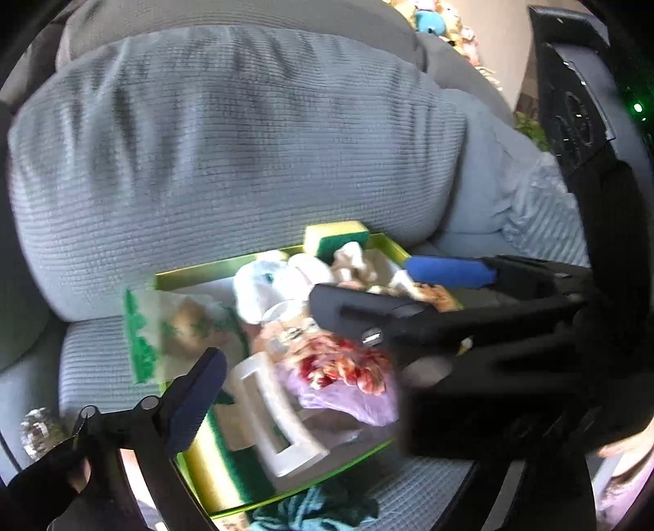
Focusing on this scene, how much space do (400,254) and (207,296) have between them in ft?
0.728

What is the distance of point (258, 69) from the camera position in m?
0.177

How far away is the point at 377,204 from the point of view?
0.293 meters

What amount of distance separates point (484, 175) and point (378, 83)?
0.347 m

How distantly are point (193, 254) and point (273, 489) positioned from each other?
196mm

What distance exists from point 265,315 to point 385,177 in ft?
0.701

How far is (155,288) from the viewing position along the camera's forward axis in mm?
193

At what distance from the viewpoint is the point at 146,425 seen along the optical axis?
5.8 centimetres

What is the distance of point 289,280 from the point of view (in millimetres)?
212

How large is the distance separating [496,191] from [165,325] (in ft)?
2.249

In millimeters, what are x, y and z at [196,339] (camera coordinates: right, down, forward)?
(-92, 43, 161)

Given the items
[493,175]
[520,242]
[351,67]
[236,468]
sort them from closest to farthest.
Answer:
[236,468]
[351,67]
[493,175]
[520,242]

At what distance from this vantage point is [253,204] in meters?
0.213

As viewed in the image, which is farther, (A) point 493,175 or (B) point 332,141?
(A) point 493,175

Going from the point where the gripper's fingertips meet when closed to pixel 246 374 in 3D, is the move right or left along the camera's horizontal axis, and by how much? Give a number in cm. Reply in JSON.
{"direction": "left", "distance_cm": 5.3}

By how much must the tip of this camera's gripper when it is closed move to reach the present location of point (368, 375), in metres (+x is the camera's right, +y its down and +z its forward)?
(0.023, 0.016, -0.005)

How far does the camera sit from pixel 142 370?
0.381 ft

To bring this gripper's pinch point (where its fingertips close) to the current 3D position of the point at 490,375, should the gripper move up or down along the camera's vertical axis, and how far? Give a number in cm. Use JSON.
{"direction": "up", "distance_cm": 1.7}

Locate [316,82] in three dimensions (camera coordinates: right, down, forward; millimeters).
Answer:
(-9, -215, 214)

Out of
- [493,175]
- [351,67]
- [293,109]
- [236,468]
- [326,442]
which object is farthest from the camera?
[493,175]

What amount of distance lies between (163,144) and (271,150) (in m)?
0.099

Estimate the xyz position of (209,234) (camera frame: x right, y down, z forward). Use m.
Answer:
(-0.101, -0.039, 0.203)

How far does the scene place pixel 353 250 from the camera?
24.8 cm

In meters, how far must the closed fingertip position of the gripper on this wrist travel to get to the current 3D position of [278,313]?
0.067

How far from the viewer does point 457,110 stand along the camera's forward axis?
0.322 m

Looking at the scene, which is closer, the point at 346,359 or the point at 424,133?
the point at 346,359

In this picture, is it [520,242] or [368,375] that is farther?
[520,242]
